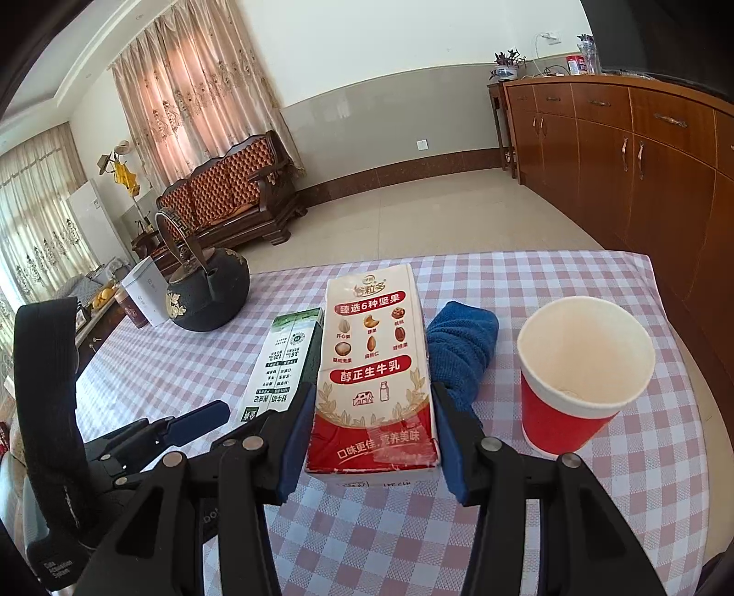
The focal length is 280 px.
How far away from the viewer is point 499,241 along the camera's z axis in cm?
116.4

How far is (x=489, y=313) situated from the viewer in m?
0.219

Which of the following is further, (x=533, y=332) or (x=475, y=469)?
(x=533, y=332)

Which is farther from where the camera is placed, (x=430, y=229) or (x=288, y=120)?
(x=288, y=120)

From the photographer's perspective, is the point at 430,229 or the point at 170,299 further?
the point at 430,229

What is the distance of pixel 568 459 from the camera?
0.060 metres

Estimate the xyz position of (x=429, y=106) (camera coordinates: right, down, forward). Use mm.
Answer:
(477, -1680, 1761)

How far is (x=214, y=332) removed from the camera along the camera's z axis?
36.9 centimetres

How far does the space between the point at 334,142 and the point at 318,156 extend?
185 millimetres

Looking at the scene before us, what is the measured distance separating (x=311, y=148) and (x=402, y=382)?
8.268 ft

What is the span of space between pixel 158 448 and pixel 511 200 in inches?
73.28

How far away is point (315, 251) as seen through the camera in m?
1.618

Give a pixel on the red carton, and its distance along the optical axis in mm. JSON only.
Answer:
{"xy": [376, 367], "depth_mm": 117}

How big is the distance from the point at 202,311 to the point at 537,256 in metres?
0.424

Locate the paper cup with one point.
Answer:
(578, 381)

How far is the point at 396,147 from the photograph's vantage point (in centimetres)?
204.5

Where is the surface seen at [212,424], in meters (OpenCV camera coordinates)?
(-0.111, 0.077, 0.167)

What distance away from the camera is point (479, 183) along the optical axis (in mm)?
1836

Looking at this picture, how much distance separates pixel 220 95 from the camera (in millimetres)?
1676
